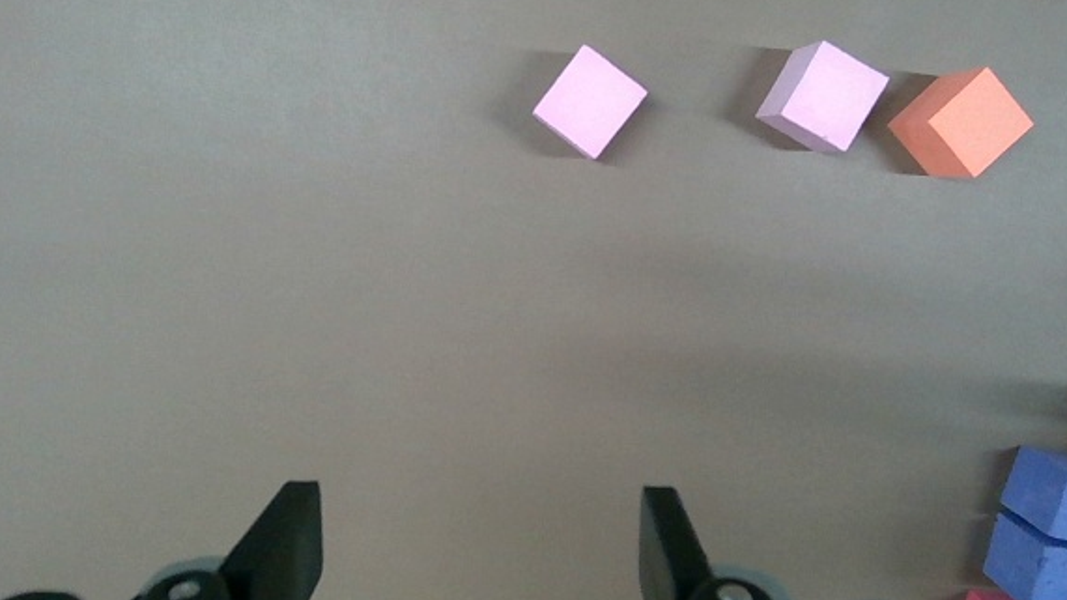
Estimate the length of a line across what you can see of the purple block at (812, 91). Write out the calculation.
Actual span ≈ 7.3 cm
Opposite edges: (782, 73), (862, 121)
Span in the image = √((862 - 782)² + (121 - 73)²) = 93 px
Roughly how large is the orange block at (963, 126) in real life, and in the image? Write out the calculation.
Actual span ≈ 7.7 cm
Opposite edges: (929, 88), (994, 161)
Span in the image = √((994 - 929)² + (161 - 88)²) = 98 px
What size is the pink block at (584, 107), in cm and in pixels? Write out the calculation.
Actual span ≈ 6.3 cm
Opposite edges: (563, 136), (616, 68)
Span in the image = √((616 - 563)² + (136 - 68)²) = 86 px
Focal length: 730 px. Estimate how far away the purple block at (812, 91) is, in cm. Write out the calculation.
Depth = focal length · actual span / span in the image = 730 · 7.3 / 93 = 57.3 cm
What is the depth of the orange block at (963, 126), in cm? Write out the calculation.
Depth = focal length · actual span / span in the image = 730 · 7.7 / 98 = 57.4 cm
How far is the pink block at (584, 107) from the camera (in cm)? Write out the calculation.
Depth = focal length · actual span / span in the image = 730 · 6.3 / 86 = 53.5 cm
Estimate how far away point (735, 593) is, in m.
0.110
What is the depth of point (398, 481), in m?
0.647
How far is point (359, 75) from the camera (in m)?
0.593
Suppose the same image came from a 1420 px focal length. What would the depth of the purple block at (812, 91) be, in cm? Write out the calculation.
Depth = focal length · actual span / span in the image = 1420 · 7.3 / 93 = 111.5 cm
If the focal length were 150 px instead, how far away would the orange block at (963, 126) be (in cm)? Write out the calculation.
Depth = focal length · actual span / span in the image = 150 · 7.7 / 98 = 11.8 cm
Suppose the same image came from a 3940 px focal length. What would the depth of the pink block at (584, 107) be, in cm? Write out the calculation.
Depth = focal length · actual span / span in the image = 3940 · 6.3 / 86 = 288.6 cm
